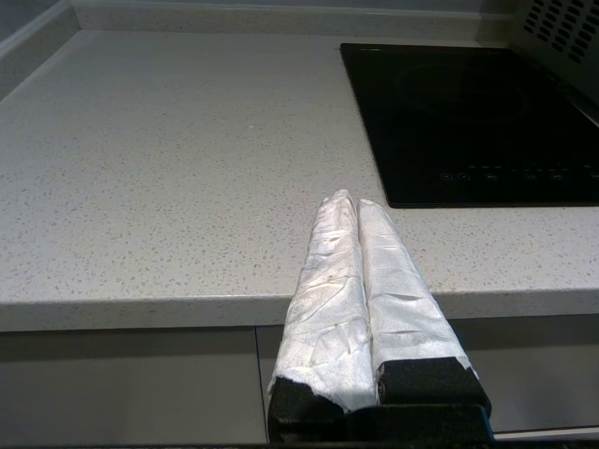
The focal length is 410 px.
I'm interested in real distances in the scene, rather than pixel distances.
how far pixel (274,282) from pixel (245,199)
roughly 10.5 cm
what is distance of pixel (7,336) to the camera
roughly 33.2 cm
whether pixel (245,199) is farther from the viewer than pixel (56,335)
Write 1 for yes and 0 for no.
1
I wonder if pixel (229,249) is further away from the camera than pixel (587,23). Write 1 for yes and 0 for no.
0
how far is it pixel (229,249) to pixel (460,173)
roughly 25.7 cm
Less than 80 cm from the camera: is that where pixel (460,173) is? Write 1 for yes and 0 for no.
1
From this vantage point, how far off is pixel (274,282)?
roughly 32.0 cm
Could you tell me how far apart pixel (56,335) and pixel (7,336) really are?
roughly 3.7 cm
